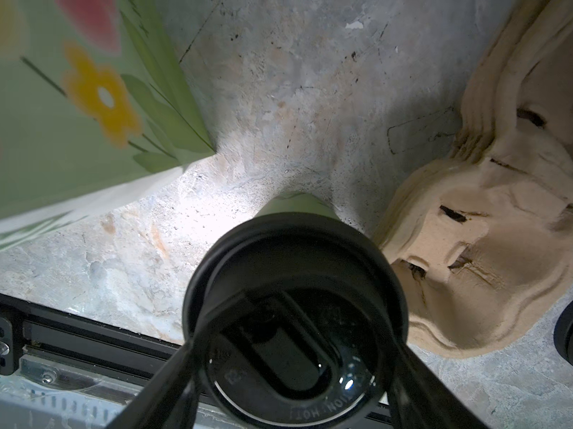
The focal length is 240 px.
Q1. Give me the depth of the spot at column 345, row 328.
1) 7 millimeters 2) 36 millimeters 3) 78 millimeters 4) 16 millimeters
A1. 3) 78 millimeters

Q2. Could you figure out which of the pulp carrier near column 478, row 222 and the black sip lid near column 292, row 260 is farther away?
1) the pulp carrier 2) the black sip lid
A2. 1) the pulp carrier

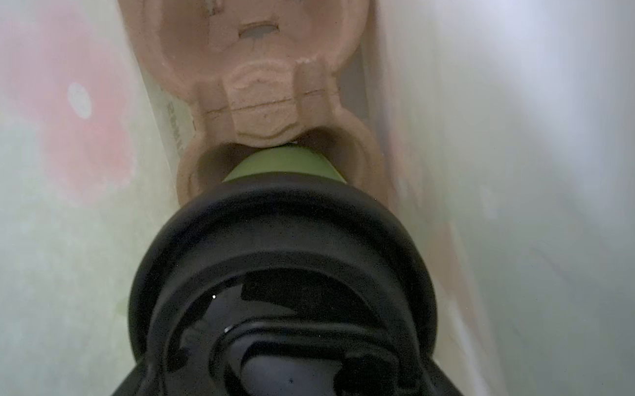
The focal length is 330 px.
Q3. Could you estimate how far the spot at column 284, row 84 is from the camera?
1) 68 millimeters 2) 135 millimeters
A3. 2) 135 millimeters

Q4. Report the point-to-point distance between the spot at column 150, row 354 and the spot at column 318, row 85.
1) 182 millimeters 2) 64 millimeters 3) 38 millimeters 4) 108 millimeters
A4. 4) 108 millimeters

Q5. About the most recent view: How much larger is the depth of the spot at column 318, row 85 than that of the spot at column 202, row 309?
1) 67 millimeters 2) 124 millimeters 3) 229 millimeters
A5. 1) 67 millimeters

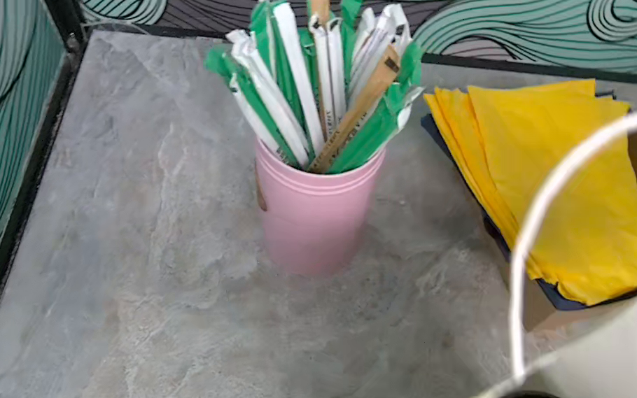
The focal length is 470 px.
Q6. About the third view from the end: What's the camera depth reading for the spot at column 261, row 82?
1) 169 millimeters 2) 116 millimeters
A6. 1) 169 millimeters

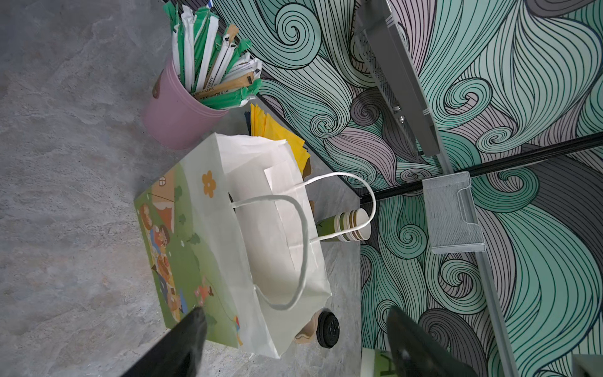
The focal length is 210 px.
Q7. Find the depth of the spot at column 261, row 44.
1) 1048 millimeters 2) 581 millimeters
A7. 2) 581 millimeters

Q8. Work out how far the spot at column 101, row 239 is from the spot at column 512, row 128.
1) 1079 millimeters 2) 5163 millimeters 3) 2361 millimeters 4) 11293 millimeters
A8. 1) 1079 millimeters

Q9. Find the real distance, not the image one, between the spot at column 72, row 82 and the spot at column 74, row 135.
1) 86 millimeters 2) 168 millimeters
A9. 1) 86 millimeters

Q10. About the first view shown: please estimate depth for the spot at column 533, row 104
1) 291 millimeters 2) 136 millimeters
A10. 2) 136 millimeters

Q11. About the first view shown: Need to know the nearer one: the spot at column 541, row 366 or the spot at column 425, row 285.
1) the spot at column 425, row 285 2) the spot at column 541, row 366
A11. 1) the spot at column 425, row 285

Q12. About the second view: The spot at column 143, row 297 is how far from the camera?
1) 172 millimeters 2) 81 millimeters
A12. 2) 81 millimeters

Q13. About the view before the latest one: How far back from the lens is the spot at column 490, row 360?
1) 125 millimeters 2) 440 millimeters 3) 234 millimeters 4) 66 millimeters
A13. 2) 440 millimeters

